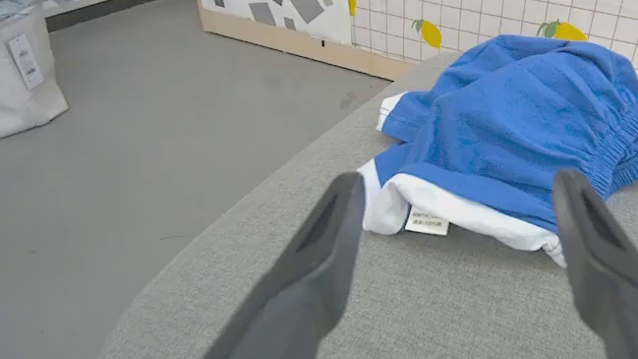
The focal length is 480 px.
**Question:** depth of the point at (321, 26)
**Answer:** roughly 1.290 meters

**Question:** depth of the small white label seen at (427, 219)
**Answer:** roughly 0.279 meters

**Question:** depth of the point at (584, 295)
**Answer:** roughly 0.079 meters

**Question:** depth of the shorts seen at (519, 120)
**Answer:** roughly 0.284 meters

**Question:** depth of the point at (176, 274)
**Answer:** roughly 0.341 meters

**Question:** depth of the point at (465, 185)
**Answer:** roughly 0.268 meters

